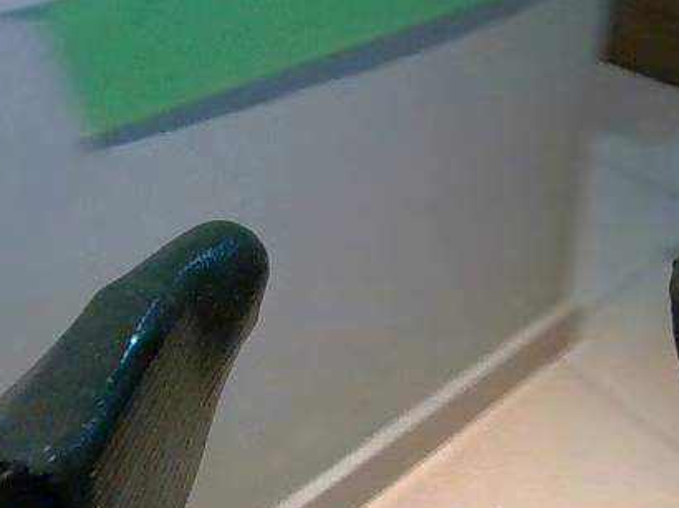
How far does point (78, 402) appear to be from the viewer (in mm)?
65

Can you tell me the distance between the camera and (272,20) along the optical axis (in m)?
0.487

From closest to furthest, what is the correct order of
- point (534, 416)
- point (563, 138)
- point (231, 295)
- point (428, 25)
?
point (231, 295), point (428, 25), point (563, 138), point (534, 416)

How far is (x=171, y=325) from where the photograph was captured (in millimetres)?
76

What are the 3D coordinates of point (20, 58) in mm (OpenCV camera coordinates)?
(-187, -116, 409)

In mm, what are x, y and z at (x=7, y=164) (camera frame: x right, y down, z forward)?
(-207, -57, 439)

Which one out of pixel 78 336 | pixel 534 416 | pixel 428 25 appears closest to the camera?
pixel 78 336

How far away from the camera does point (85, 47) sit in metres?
0.425

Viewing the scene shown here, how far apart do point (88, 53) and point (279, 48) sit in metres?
0.137

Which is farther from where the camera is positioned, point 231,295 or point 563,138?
point 563,138

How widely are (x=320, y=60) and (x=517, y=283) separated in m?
0.480

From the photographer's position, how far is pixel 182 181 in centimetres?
51.6

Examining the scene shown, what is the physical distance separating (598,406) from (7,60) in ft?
2.811

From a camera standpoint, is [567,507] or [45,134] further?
[567,507]

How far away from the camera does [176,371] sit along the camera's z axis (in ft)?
0.253

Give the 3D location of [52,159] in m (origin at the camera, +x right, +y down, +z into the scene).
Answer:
(-0.185, -0.062, 0.452)

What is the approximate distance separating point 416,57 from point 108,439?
0.568 m

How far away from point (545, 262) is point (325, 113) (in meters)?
0.471

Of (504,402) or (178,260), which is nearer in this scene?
(178,260)

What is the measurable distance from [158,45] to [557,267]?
26.18 inches

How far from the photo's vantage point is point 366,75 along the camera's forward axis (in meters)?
0.569

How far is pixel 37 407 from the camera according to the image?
6.6 cm

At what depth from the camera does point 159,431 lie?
7.5 cm
